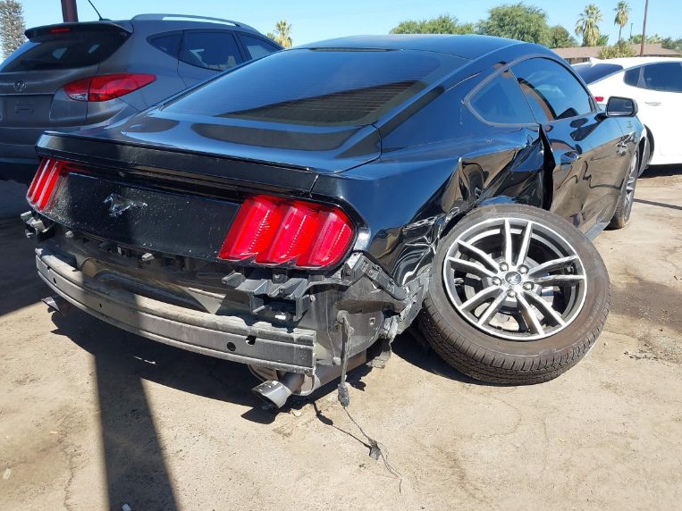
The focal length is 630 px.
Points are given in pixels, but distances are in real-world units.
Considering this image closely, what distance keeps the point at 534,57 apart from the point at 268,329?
99.3 inches

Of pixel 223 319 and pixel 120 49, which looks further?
pixel 120 49

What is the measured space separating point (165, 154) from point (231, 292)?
58cm

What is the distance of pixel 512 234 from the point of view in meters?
3.11

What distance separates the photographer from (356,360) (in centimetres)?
249

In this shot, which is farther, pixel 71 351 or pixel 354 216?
pixel 71 351

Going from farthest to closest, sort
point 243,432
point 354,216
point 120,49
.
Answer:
point 120,49 > point 243,432 > point 354,216

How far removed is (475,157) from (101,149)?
1.58 meters

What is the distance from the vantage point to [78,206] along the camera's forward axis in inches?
107

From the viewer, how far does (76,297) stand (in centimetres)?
280

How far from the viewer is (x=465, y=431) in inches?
107

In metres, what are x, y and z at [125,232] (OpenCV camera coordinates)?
(-0.85, -0.09, 2.51)

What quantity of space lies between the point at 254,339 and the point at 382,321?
1.59 feet

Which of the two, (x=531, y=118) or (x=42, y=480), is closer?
(x=42, y=480)

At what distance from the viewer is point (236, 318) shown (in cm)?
233

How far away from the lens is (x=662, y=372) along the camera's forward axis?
127 inches

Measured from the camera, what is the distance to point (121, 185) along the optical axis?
257 centimetres

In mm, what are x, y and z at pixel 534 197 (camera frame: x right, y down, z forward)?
(1043, -310, 3381)

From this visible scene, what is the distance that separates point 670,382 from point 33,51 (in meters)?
5.33

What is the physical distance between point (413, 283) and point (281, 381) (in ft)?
2.09

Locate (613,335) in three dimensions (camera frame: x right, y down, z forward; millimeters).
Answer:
(1598, 469, 3672)

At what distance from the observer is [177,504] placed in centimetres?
226

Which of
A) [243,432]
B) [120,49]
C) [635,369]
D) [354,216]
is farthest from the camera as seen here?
[120,49]
